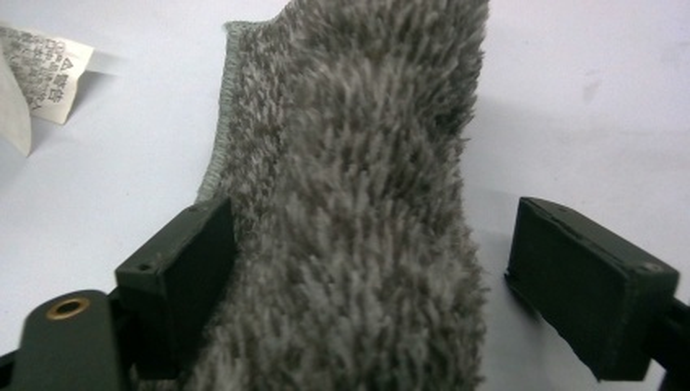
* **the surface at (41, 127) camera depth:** 6.0 in.
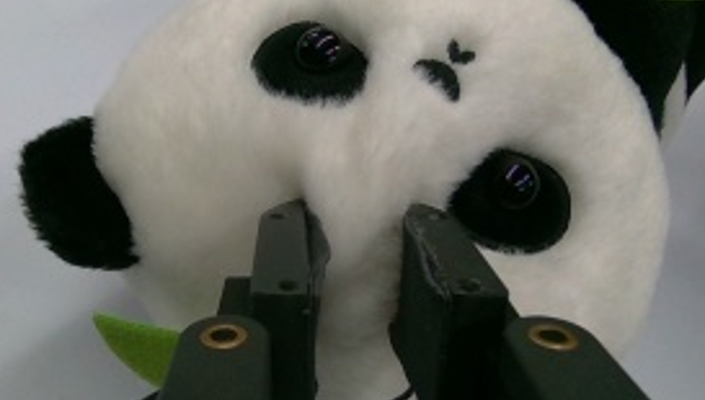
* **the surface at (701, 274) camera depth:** 9.9 in.
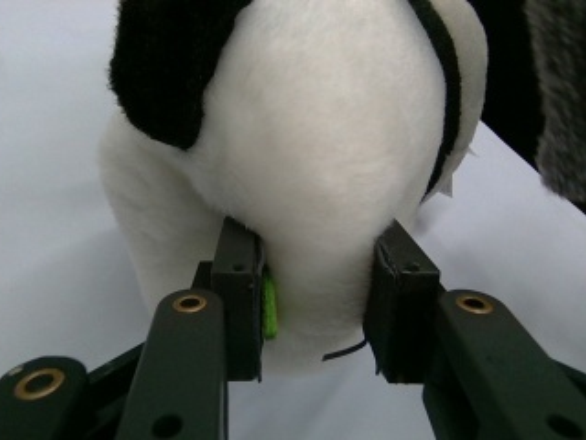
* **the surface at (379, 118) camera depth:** 4.1 in.
